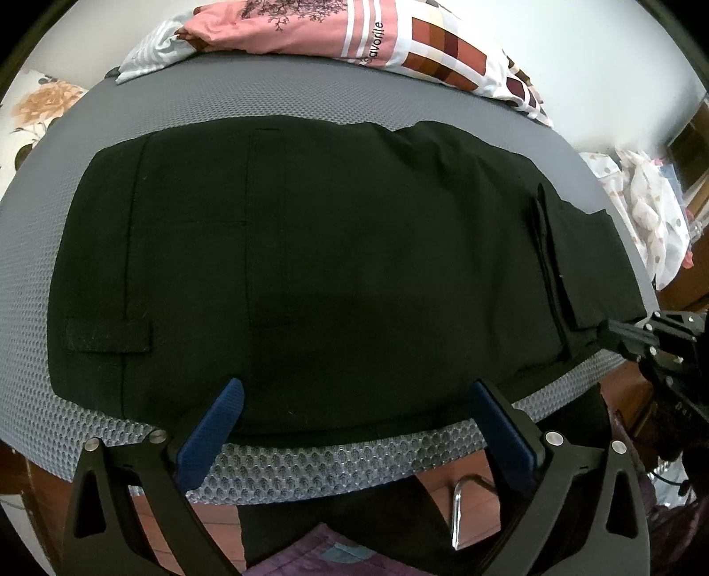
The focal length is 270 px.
How much distance separates the camera from the point at (367, 239) in centimeters? Number only. -> 13.5
Is the point at (201, 227) set back farther from the camera than the point at (471, 126)? -> no
How far is the point at (201, 227) away from the point at (390, 420) in centimeters? Number only. -> 12.8
The point at (390, 420) vs the point at (341, 145), which is nearer the lens? -> point at (390, 420)
Nearer to camera: the point at (555, 218), or the point at (213, 198)? -> point at (213, 198)
Find the distance between the point at (213, 198) and the point at (555, 218). (in centimeters) Number only. -> 27.2
